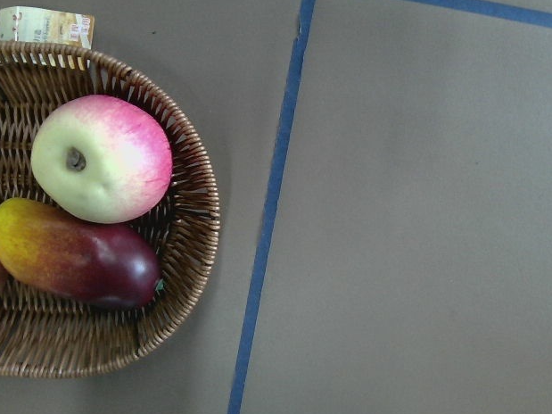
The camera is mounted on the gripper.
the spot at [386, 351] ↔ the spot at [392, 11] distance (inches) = 10
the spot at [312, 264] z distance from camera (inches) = 13
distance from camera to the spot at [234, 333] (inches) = 13
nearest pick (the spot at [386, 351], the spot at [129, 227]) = spot at [129, 227]
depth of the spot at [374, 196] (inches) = 13
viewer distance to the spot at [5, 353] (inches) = 12
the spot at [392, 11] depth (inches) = 12
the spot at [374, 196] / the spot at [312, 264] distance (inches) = 3
